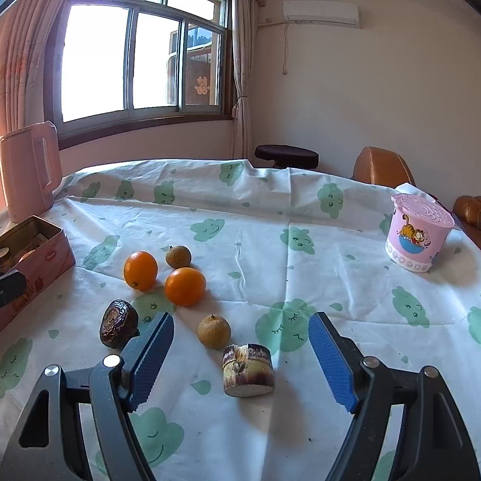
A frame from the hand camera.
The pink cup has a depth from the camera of 21 cm.
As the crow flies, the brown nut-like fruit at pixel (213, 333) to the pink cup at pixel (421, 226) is 27 cm.
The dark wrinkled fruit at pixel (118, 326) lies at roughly 15 cm from the camera.
